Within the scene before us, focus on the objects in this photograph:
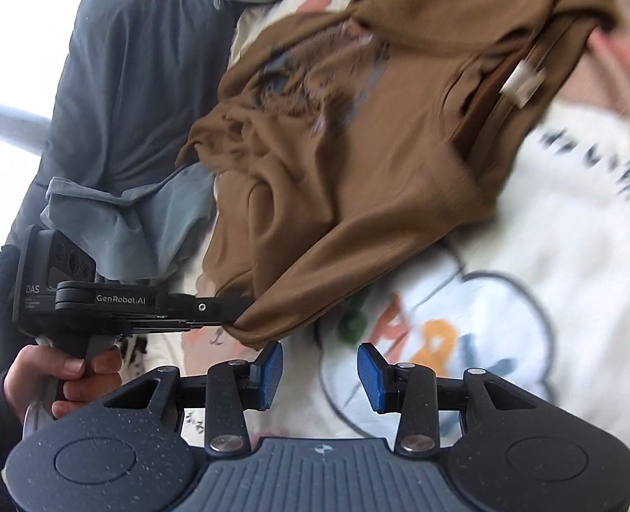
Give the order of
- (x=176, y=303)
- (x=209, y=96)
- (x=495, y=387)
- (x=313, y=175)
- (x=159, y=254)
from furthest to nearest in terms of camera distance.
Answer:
(x=209, y=96)
(x=159, y=254)
(x=313, y=175)
(x=176, y=303)
(x=495, y=387)

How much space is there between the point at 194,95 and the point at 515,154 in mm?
600

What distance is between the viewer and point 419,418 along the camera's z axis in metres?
0.062

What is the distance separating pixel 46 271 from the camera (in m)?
0.186

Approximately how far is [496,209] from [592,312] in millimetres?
75

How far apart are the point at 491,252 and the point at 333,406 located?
0.446 feet

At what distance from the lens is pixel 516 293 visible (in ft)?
0.432

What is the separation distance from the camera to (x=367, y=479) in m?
0.045

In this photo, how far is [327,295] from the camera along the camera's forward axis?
0.625 ft

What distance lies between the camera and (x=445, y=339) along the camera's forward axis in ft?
0.500

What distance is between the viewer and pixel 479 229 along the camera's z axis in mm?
159

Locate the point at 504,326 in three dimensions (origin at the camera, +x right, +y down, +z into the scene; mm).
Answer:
(90, 33, 131)

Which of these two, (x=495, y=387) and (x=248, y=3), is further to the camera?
(x=248, y=3)

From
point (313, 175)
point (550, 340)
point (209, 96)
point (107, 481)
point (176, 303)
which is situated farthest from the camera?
point (209, 96)

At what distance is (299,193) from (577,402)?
239 mm

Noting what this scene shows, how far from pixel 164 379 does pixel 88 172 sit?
68.1 cm

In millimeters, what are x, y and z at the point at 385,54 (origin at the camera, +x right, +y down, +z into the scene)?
(62, -182, 244)

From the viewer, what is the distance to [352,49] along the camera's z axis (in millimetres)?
262

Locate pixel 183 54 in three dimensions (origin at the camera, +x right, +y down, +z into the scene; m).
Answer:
(-0.263, -0.402, 0.510)

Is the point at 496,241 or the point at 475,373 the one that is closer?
the point at 475,373

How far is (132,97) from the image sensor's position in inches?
20.40

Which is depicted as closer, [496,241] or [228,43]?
[496,241]

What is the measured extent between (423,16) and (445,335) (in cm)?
25.4
